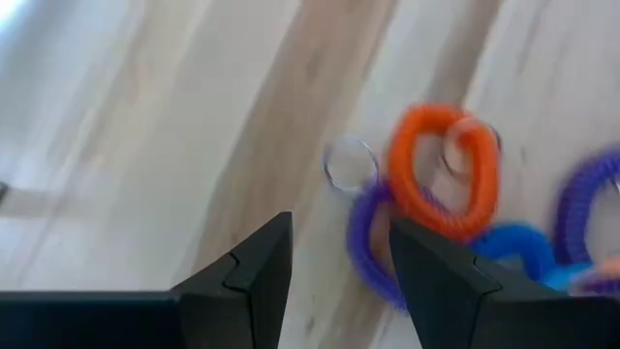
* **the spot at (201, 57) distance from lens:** 15.3 cm.
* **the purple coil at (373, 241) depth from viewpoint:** 13.2 cm.
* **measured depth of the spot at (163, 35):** 15.7 cm.
